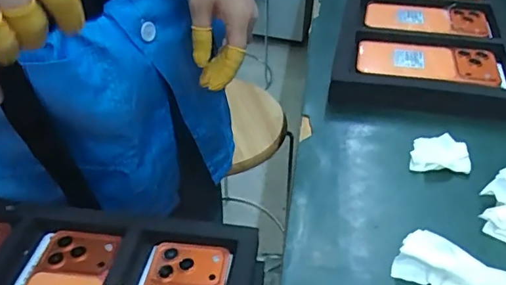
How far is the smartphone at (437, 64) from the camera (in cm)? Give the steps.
Edge pixels: (357, 55), (499, 70)
Real span across the line of sight ≈ 17.1 cm
Span in pixels = √((499 - 357)² + (70 - 55)²) = 143 px
Focal length ≈ 500 px
Depth = focal length · real span / span in pixels = 500 · 17.1 / 143 = 59.8 cm
